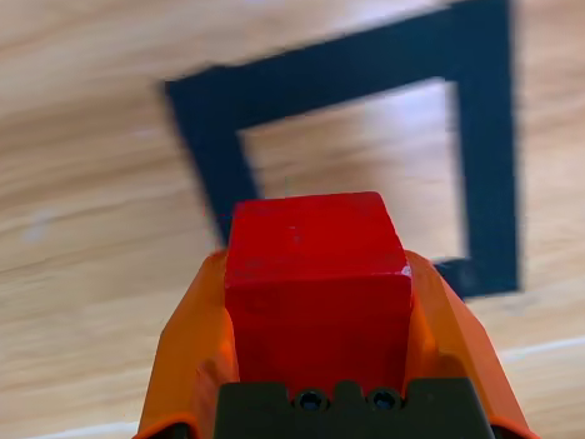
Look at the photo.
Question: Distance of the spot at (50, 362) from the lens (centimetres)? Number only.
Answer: 19.3

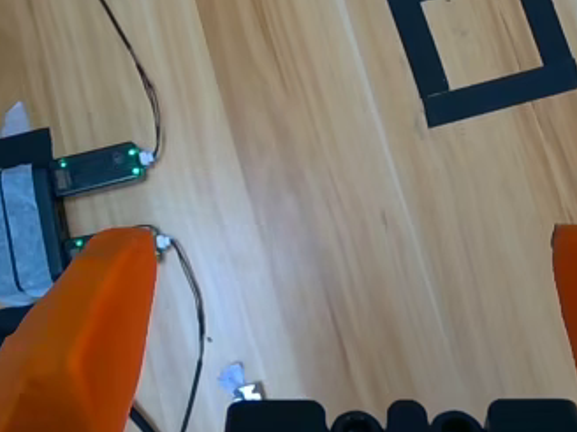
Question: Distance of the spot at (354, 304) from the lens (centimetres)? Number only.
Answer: 41.6

